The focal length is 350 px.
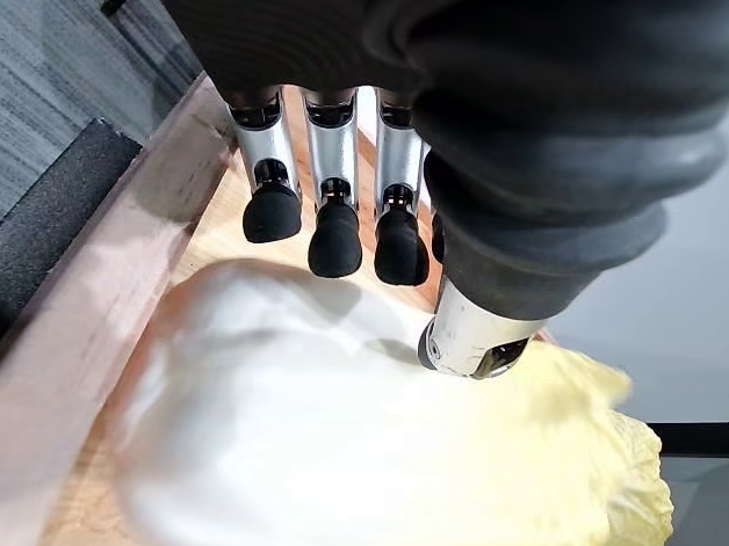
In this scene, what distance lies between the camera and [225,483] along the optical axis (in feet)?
0.37

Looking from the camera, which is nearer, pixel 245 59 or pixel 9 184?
pixel 245 59

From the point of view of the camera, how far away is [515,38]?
44 mm

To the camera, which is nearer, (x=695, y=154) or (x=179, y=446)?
(x=695, y=154)

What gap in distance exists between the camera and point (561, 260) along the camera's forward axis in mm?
62

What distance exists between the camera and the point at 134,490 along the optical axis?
10.5 cm

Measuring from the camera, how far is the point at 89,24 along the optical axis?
715 mm

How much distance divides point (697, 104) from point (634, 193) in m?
0.01

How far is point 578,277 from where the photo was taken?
6.8 centimetres

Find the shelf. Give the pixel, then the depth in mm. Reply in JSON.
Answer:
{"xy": [64, 355], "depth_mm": 87}

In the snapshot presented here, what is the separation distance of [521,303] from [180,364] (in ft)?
0.36

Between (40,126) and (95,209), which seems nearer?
(95,209)

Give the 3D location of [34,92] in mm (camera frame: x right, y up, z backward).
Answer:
(-565, 310, -621)

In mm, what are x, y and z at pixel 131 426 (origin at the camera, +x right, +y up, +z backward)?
(-71, -47, -109)

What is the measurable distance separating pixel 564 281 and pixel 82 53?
950mm

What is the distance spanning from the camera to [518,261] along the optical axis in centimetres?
6.5

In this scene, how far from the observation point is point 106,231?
0.324 ft
